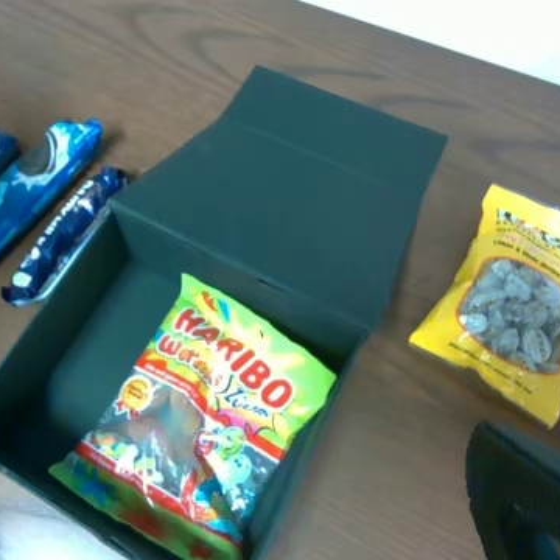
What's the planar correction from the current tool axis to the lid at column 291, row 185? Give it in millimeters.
right by 63 millimeters, then down by 34 millimeters
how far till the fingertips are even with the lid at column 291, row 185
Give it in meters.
approx. 0.344 meters
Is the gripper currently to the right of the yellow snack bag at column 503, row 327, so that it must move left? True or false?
false
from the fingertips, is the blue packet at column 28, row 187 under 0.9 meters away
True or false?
true
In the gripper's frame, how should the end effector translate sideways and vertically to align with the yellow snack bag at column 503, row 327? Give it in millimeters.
right by 210 millimeters, then down by 114 millimeters
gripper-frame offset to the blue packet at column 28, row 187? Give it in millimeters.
left by 157 millimeters, then down by 35 millimeters, then forward by 343 millimeters
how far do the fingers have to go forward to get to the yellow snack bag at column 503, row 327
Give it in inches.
approx. 9.8 inches
